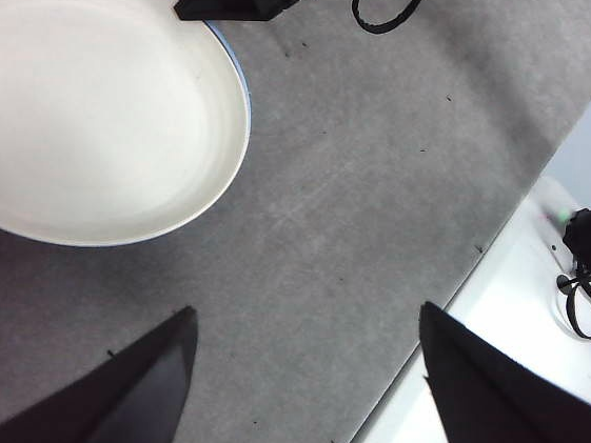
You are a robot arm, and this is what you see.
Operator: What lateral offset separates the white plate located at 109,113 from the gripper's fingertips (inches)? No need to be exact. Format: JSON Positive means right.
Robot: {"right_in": -5}
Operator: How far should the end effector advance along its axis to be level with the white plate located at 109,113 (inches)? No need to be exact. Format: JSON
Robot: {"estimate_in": 8}
